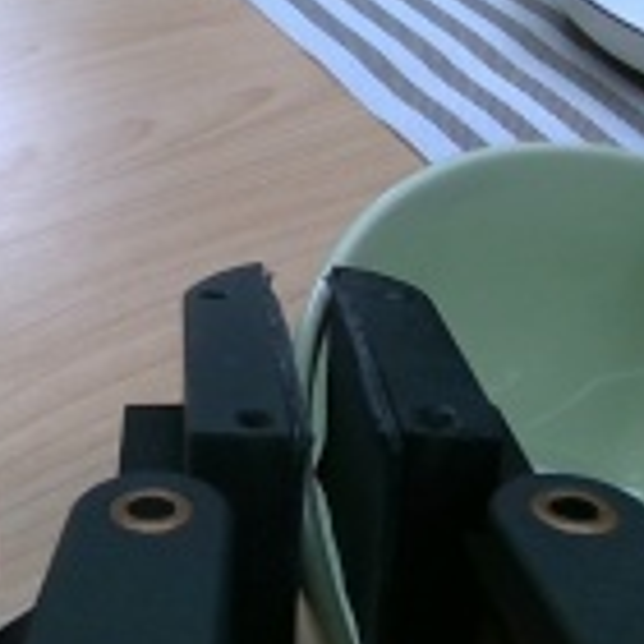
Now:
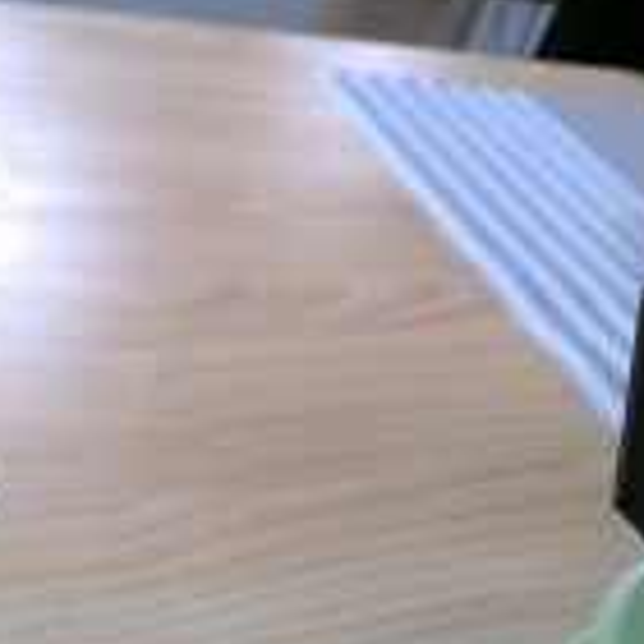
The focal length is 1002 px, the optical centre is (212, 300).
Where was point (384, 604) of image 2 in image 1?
hidden
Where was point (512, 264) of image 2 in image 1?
[354, 41]
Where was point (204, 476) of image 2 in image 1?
[1, 362]
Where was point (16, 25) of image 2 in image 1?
out of view
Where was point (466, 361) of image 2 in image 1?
[299, 162]
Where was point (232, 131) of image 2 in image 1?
out of view
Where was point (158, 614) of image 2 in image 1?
out of view
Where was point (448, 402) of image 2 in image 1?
[277, 213]
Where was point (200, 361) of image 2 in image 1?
out of view
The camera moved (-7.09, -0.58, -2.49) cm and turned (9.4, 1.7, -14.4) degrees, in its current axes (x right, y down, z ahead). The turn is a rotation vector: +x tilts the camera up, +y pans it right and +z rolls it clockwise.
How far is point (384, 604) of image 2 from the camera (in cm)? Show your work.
In image 1: hidden, so can't triangulate
Depth ≈ 26.9 cm
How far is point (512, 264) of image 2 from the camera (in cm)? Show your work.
In image 1: (354, 41)
Lens distortion: small
With the camera's turn undone = (354, 41) rotated by (-9.4, -1.7, 14.4) degrees = (359, 248)
Disparity in x = 359 − 512 = -153 px
Pixels from centre = 359 − 212 = 147 px
Depth = (focal length × move right − pixels from centre × move ahead) / disparity = (1002 × (-7.09) − 147 × (-2.49)) / (-153) = (-7104.18 − (-366.03)) / (-153) = -6738.15 / (-153) = 44.0 cm
